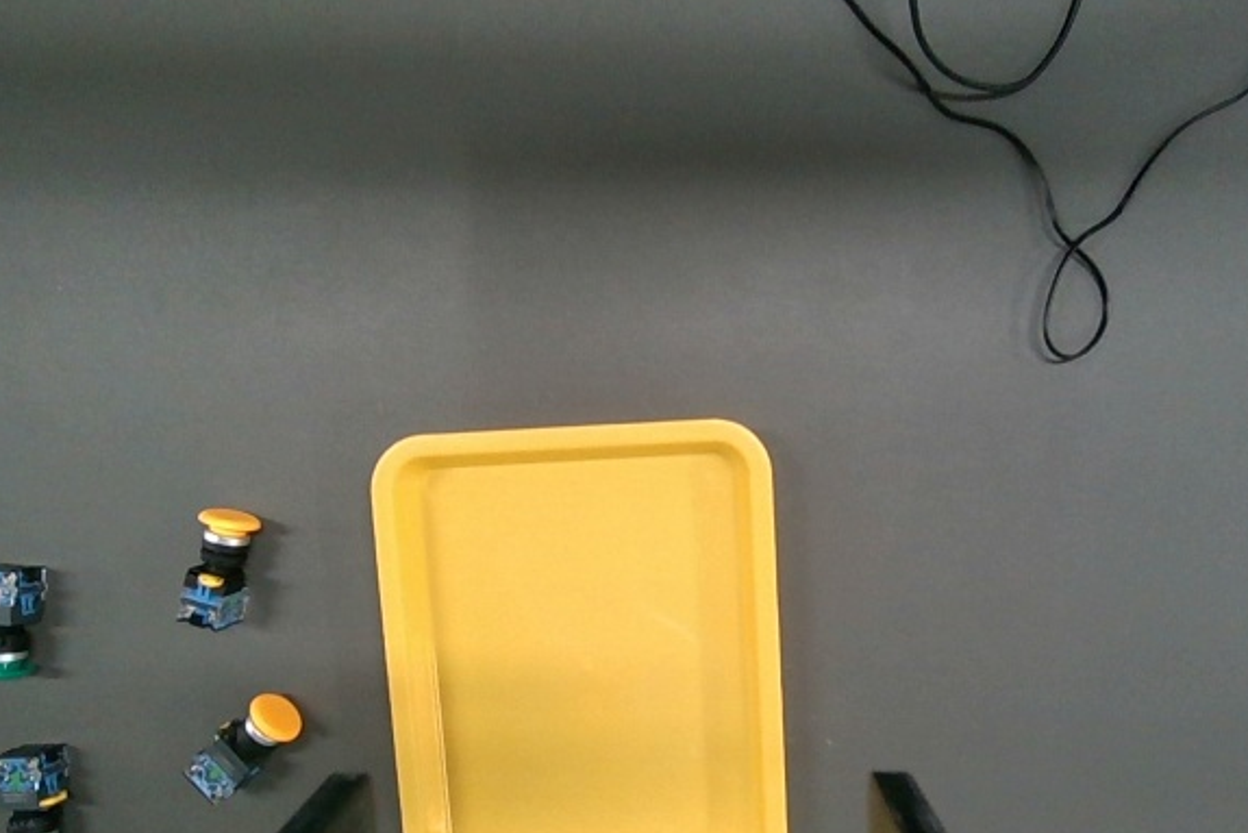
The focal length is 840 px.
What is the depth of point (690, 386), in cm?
57.8
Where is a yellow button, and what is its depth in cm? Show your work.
Location: (275, 714)
Endpoints: (255, 697), (295, 737)
Size in pixels = √((295 − 255)² + (737 − 697)²) = 57 px
Real size ≈ 4.0 cm
Depth = focal length × real size ÷ size in pixels = 840 × 4.0 ÷ 57 = 58.9 cm
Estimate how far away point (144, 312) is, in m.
0.588
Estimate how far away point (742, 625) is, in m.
0.588
